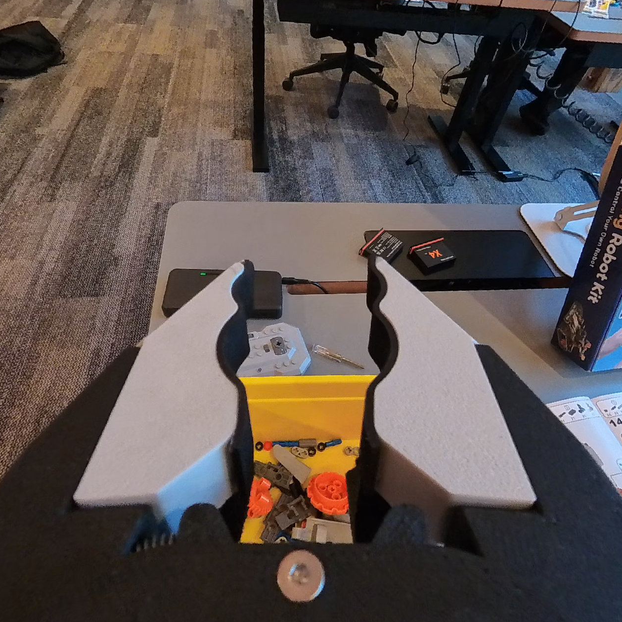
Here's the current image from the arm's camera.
> Seen from the camera, which is farther off, the surface at (175, 493) or the surface at (512, 169)? Answer in a sentence.
The surface at (512, 169) lies farther out.
> Is the distance from the camera to the surface at (583, 469) smaller than the distance from the camera to the surface at (468, 325)?
yes
> What distance is there between the surface at (232, 78) and the surface at (468, 325)? Tell me briefly.
247.4 cm or so.
